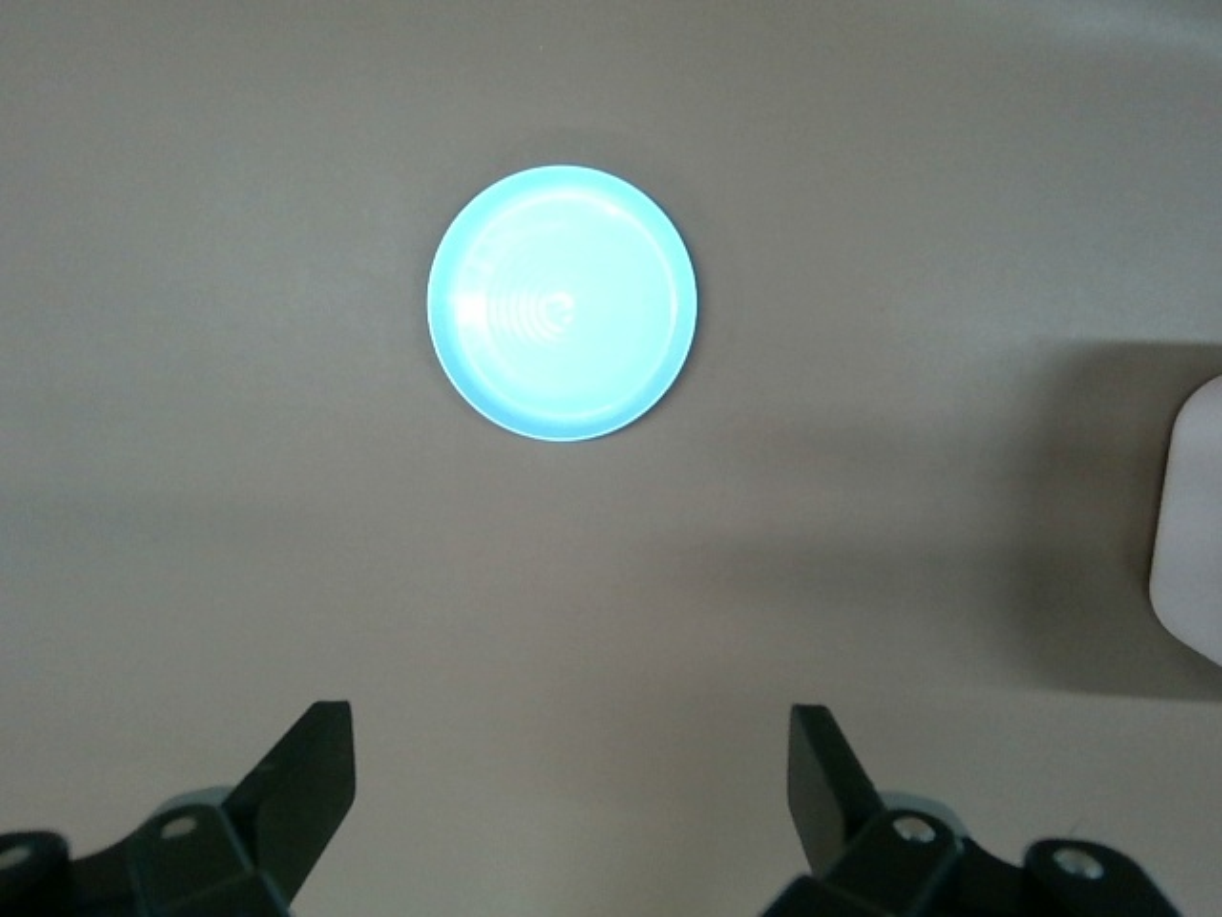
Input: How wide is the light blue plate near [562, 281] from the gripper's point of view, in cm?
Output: Something like 18.5 cm.
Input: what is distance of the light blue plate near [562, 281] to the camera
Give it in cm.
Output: It's roughly 51.7 cm from the lens.
